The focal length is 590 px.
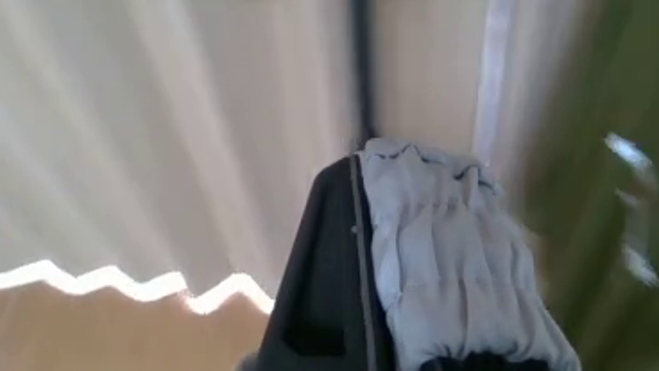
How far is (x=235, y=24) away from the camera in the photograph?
0.71 m

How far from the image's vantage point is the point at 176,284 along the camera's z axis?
1.31m

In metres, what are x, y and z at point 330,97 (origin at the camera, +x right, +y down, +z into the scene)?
(0.002, -0.117, 0.783)

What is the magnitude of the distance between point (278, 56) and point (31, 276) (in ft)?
3.23

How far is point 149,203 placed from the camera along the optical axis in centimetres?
104.0

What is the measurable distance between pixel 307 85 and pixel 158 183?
366 millimetres

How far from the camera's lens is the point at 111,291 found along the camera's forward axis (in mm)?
1430

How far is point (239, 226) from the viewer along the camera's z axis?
1.06 m

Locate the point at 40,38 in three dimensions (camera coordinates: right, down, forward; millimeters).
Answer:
(-379, -193, 765)

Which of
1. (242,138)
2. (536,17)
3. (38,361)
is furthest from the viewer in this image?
(38,361)

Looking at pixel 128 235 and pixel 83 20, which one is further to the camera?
pixel 128 235

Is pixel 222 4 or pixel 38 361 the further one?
pixel 38 361

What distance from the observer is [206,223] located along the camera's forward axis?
3.506ft

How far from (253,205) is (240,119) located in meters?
0.21

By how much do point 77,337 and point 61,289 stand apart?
5.98 inches

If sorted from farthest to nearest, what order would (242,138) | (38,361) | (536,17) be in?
1. (38,361)
2. (242,138)
3. (536,17)

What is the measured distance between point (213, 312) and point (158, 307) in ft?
0.46

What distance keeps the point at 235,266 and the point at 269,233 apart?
161 millimetres

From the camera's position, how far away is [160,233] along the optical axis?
3.681ft

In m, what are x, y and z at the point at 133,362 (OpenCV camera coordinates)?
(-0.445, 0.403, 1.308)

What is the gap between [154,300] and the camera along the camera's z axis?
4.608 feet

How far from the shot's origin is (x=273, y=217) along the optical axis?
3.360 ft

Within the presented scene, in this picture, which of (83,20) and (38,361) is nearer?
(83,20)
